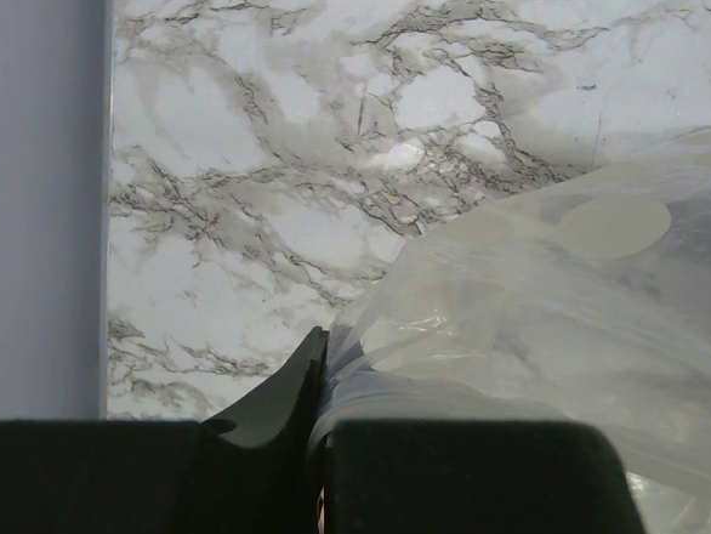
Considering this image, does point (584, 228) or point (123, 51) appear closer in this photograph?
point (584, 228)

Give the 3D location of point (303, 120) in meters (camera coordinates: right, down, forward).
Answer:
(-0.037, -0.106, 0.347)

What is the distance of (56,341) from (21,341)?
0.120 ft

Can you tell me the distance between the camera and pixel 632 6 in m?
0.278

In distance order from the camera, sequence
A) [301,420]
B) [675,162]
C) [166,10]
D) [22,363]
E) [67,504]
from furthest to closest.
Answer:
[22,363], [166,10], [675,162], [301,420], [67,504]

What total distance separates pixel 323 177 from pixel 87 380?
334 mm

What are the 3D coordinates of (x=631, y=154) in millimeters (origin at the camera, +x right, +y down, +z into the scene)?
(169, -69, 290)

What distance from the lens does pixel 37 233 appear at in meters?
0.391

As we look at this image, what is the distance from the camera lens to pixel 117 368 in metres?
0.441

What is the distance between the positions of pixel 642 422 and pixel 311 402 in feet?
1.027

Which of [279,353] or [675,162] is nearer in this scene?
[675,162]

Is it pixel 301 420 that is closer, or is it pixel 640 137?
pixel 301 420

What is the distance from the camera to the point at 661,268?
29.7cm

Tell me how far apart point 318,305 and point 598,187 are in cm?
21.0

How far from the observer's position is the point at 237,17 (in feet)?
1.140

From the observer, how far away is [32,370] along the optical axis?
0.415m

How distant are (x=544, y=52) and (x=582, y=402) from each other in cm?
22.9

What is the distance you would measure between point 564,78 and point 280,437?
11.91 inches

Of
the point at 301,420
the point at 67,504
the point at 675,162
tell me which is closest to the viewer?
the point at 67,504

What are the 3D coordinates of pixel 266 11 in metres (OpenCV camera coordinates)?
(-0.064, -0.182, 0.341)

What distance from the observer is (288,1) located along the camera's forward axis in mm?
335

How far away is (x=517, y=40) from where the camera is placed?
0.298 meters

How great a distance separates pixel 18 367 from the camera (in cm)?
40.1
